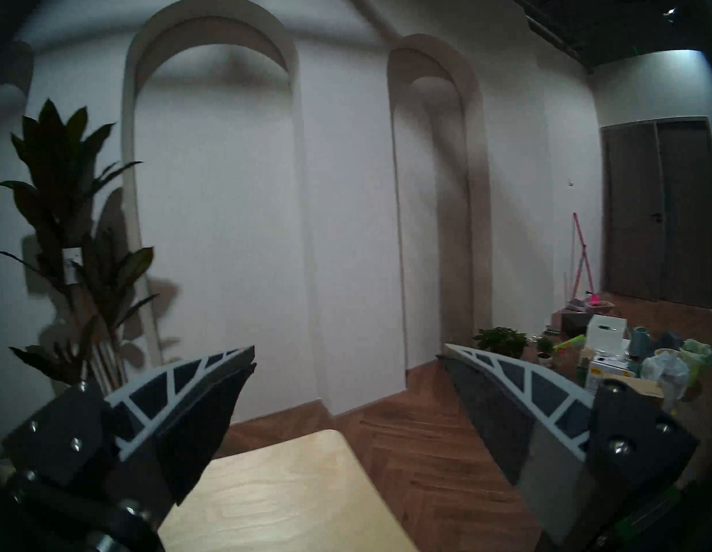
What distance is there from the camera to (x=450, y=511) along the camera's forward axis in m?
0.896

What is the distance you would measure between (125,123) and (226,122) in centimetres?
47.0

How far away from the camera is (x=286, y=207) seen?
1.485 metres

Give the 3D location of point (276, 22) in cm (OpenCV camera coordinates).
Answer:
(-39.4, -125.6, 118.0)

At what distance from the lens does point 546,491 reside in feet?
0.192

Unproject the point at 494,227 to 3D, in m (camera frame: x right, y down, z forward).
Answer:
(0.990, -0.342, 1.946)

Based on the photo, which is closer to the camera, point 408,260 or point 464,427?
point 464,427

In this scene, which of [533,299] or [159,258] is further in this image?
[533,299]

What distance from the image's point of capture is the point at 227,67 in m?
1.260

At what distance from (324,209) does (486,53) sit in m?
1.772

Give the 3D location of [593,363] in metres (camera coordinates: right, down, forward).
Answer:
(1.330, 0.494, 1.384)

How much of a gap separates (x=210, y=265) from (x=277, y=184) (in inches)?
21.23

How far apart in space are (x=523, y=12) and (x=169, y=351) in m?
3.838

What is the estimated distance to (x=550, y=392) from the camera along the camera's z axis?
71mm

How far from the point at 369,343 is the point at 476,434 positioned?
70.4cm

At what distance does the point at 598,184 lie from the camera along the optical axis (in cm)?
313.8

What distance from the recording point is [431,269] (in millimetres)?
1974

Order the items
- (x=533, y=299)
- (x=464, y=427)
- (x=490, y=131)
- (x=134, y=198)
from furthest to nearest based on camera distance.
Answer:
(x=533, y=299)
(x=490, y=131)
(x=464, y=427)
(x=134, y=198)

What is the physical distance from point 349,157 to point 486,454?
1.549m

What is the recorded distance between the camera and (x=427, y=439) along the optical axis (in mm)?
1295

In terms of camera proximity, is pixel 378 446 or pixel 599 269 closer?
pixel 378 446

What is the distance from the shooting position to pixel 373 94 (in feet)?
4.678

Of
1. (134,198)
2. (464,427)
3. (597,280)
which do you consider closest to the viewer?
(134,198)
